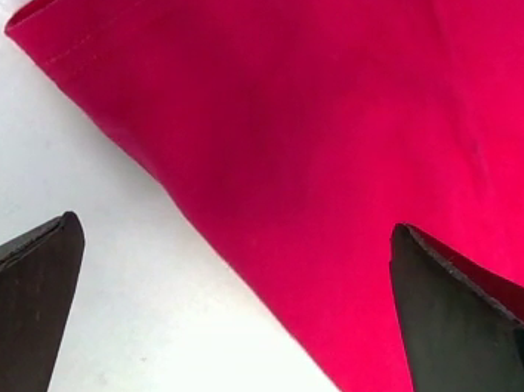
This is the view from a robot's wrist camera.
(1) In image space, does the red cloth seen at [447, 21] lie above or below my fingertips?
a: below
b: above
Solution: b
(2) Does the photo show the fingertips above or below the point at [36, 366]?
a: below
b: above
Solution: b
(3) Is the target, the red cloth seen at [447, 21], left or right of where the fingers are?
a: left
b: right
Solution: b
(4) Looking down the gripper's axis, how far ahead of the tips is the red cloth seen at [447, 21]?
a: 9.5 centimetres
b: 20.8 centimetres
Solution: a
